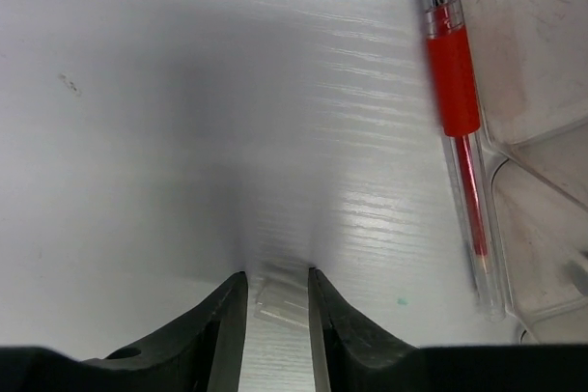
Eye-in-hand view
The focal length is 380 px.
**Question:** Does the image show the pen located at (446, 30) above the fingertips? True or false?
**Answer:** True.

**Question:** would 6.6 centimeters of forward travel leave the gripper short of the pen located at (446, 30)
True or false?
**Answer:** false

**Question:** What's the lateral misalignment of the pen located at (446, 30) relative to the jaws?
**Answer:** Estimate: 0.049 meters to the right.

